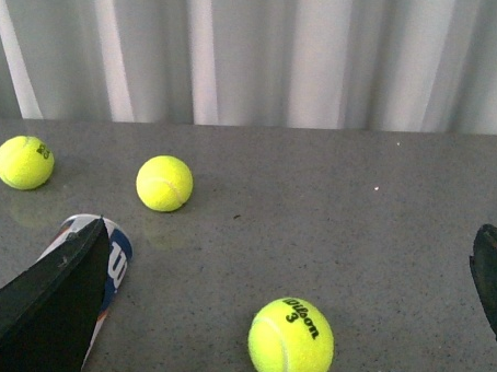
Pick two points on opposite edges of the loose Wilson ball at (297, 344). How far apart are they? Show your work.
Actual size ≈ 6.8 cm
Endpoints: (247, 344), (334, 344)
Apparent size = 334 − 247 = 87 px
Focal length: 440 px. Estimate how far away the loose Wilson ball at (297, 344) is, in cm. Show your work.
Depth = focal length × actual size / apparent size = 440 × 6.8 / 87 = 34.4 cm
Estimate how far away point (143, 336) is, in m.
0.390
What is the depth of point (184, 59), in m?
0.703
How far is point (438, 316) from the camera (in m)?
0.411
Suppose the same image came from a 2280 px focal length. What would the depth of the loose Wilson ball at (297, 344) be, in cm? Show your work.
Depth = focal length × actual size / apparent size = 2280 × 6.8 / 87 = 178.2 cm
